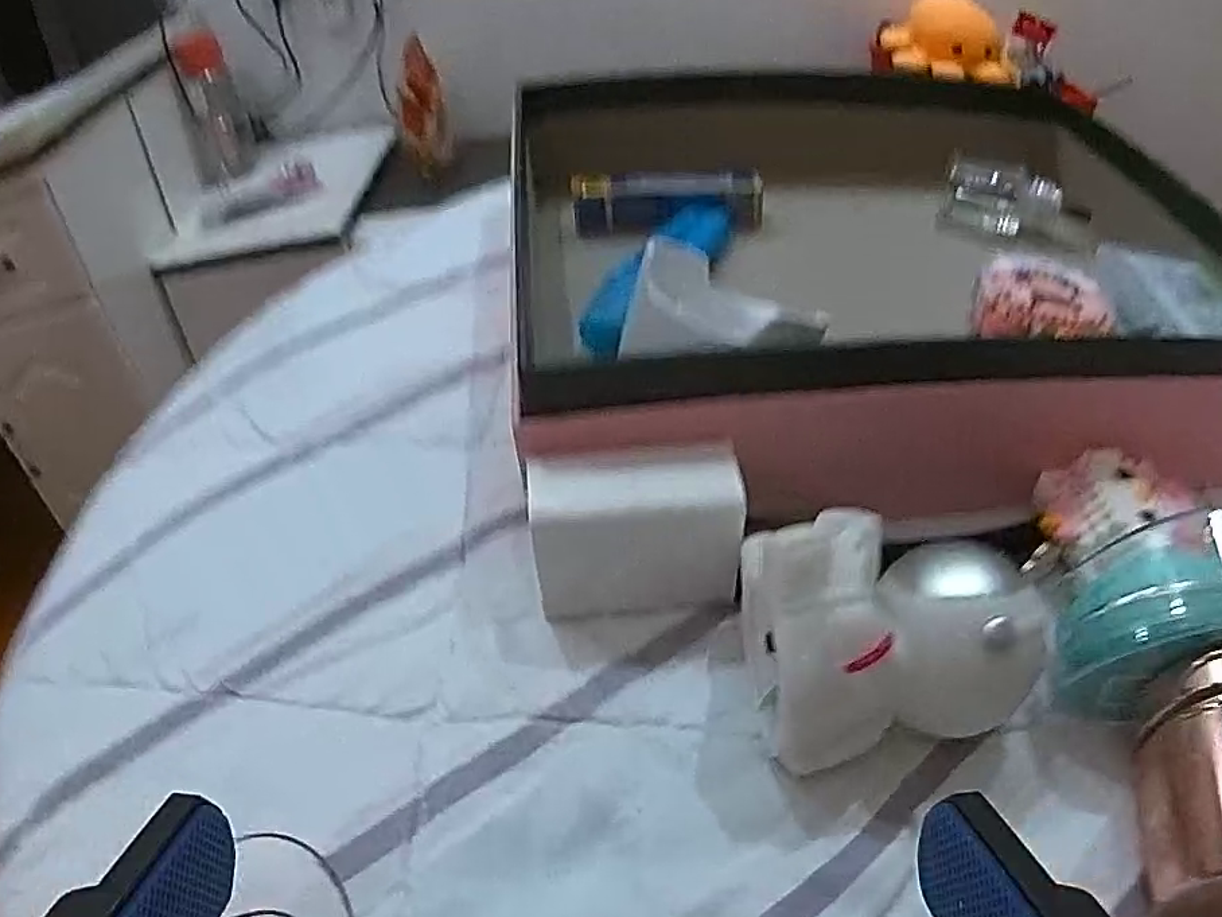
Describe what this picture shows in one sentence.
Two gripper fingers reach over a white cloth with greyish stripes, on which sit a large open pink box of small items, a white block, a white figurine with a rounded shiny part, a teal container and a copper-coloured object.
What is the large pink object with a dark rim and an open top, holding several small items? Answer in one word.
Box
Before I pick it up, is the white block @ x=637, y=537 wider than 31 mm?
yep
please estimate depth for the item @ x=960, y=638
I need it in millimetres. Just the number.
148
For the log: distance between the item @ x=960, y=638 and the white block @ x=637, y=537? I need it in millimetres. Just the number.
74
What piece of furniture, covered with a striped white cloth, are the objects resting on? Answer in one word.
Table
